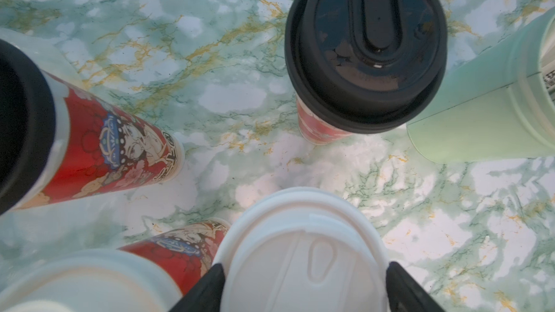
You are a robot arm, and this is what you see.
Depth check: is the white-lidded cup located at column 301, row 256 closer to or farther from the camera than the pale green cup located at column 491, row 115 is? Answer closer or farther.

closer

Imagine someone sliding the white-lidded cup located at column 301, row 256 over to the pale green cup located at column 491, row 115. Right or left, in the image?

right

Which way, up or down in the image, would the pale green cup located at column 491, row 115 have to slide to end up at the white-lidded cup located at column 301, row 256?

down

